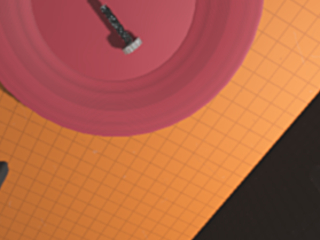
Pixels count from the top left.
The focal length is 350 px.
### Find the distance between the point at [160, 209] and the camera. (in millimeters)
405 millimeters or so.

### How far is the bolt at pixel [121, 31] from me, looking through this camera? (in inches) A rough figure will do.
12 inches or so.

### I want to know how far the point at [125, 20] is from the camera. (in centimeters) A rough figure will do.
Around 31 centimeters.

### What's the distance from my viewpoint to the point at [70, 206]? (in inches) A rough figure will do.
It's about 16 inches away.

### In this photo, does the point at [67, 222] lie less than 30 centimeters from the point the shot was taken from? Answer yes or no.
No

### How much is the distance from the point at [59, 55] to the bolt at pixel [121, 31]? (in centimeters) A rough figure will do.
I'd say 6 centimeters.

